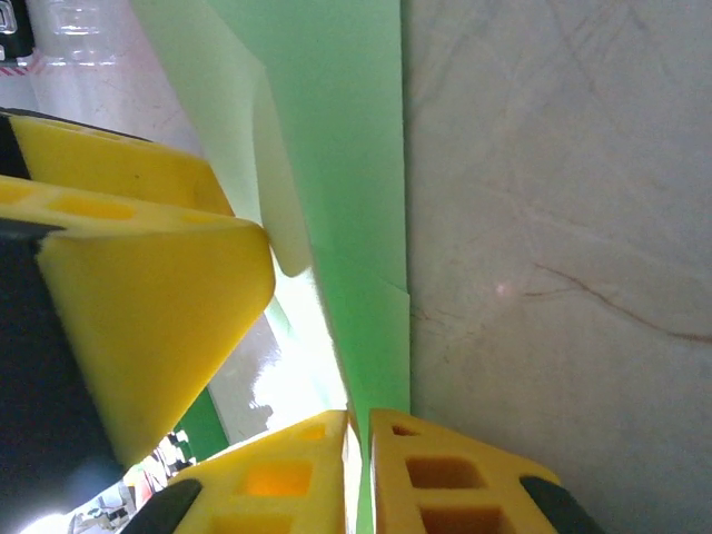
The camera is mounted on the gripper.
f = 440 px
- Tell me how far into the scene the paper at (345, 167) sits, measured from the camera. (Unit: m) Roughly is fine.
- Around 0.08 m
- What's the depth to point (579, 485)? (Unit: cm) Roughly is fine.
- Around 7 cm
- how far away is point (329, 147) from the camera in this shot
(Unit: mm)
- Around 85 mm
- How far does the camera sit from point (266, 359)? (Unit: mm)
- Around 159 mm
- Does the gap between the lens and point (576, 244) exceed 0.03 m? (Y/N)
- Y
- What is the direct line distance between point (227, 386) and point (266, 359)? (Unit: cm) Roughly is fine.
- Around 6 cm
